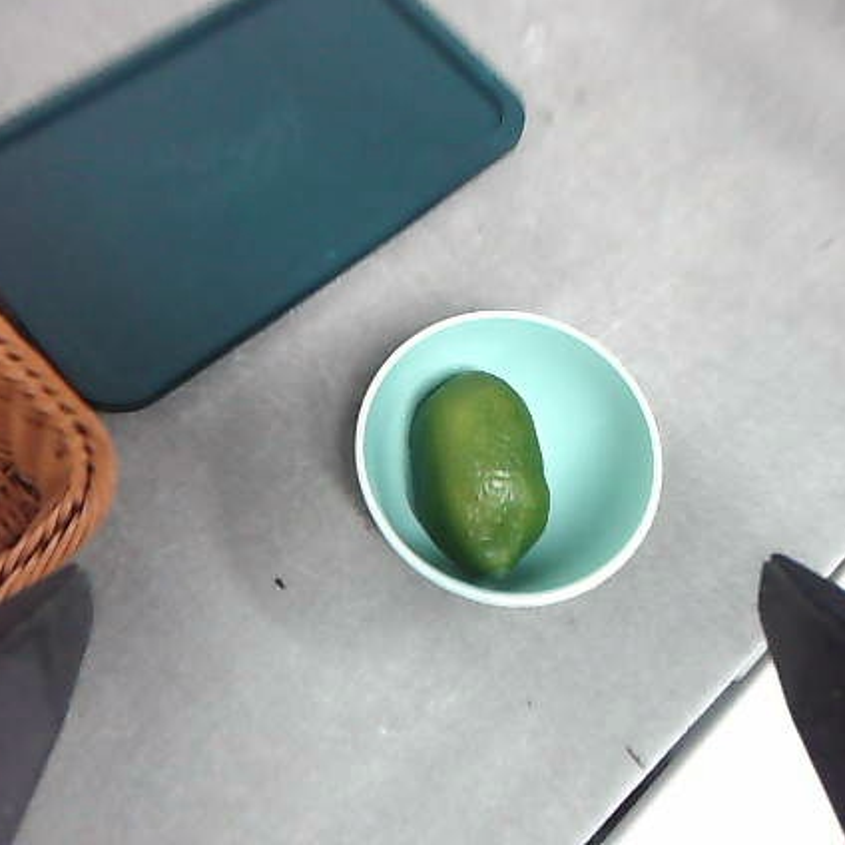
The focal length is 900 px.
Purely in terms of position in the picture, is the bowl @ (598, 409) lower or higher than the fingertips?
higher
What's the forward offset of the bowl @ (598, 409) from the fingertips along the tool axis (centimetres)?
24.6
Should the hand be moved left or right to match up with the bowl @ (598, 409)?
right
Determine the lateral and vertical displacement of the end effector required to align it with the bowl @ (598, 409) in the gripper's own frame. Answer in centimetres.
right 7.0; down 7.9
